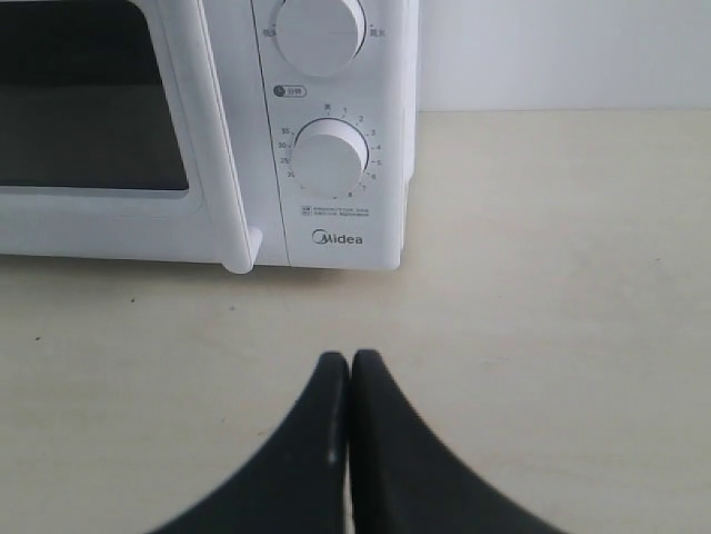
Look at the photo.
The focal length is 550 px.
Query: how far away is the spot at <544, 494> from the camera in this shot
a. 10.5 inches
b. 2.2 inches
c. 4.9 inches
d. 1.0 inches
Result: a.
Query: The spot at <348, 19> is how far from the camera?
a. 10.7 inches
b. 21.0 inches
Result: a.
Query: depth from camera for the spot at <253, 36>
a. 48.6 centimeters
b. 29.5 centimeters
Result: b.
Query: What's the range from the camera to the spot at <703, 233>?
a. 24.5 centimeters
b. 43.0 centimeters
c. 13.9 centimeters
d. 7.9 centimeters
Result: b.
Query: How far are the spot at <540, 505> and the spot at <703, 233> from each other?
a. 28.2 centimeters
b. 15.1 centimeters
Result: a.
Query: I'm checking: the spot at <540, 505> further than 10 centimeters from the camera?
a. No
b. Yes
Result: b.
